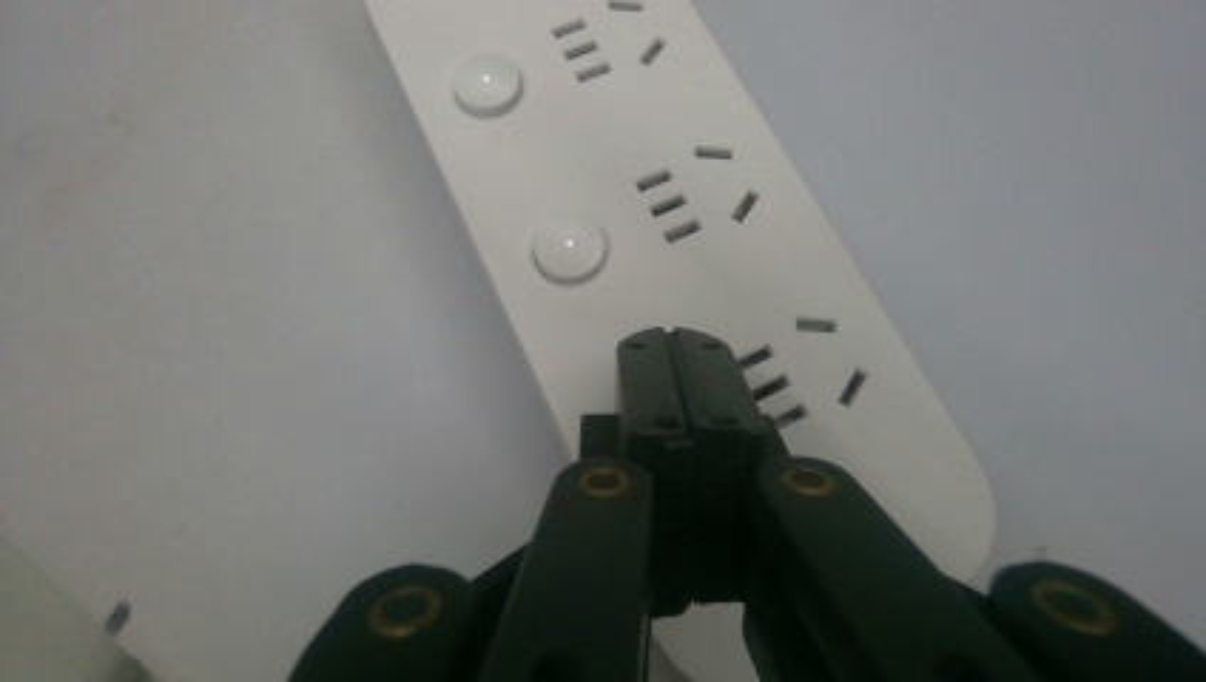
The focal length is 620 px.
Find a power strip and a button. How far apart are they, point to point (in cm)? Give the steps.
Power strip: at (641, 217), depth ~ 12.3 cm
Button: at (487, 80), depth ~ 13.0 cm
Gap in the image plane ~ 4.4 cm
Depth gap = 13.0 - 12.3 = 0.7 cm
Distance = sqrt(gap in the image plane**2 + depth gap**2) = sqrt(4.4**2 + 0.7**2) = 4.5 cm
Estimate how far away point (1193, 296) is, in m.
0.16
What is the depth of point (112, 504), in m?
0.14
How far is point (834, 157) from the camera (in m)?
0.17
